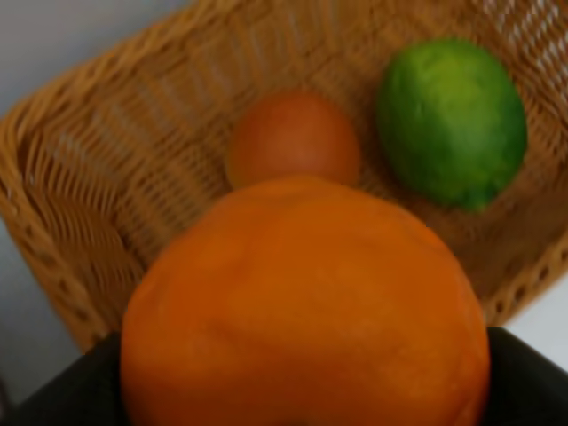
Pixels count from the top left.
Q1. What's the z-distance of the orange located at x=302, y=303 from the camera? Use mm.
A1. 87 millimeters or so.

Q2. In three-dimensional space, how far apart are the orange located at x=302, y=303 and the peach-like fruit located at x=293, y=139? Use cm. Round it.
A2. Best guess: 15 centimeters.

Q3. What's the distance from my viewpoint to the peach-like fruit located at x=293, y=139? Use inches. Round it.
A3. Somewhere near 9 inches.

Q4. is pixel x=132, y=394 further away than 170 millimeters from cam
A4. No

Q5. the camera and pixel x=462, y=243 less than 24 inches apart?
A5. Yes

